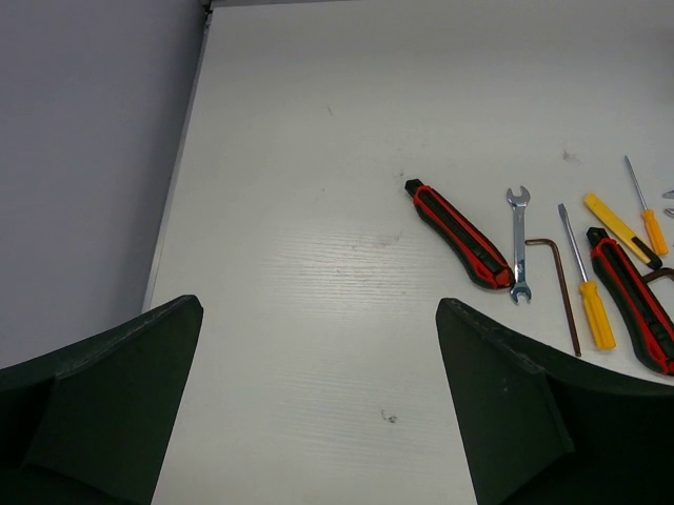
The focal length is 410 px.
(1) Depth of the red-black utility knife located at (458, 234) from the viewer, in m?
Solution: 0.440
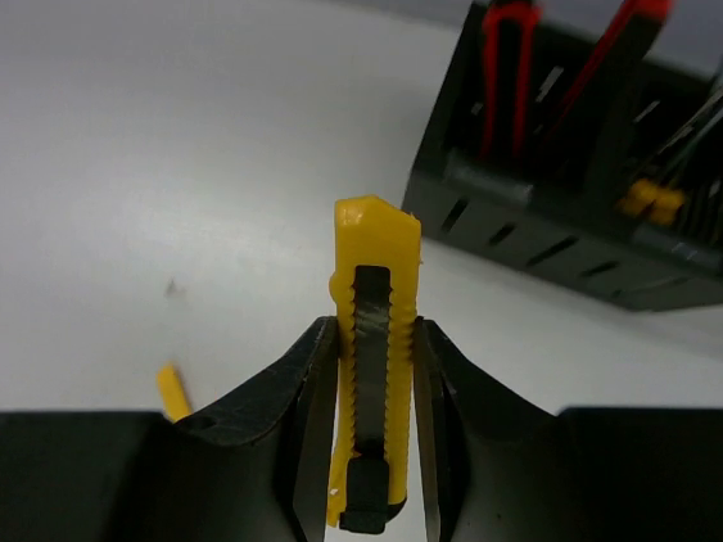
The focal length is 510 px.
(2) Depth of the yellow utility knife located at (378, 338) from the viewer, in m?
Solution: 0.143
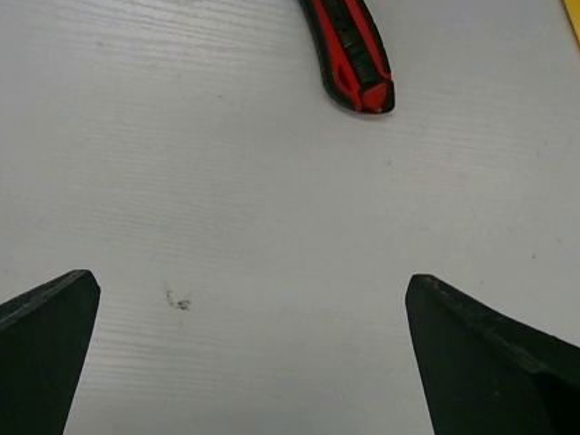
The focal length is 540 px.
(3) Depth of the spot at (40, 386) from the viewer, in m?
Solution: 0.112
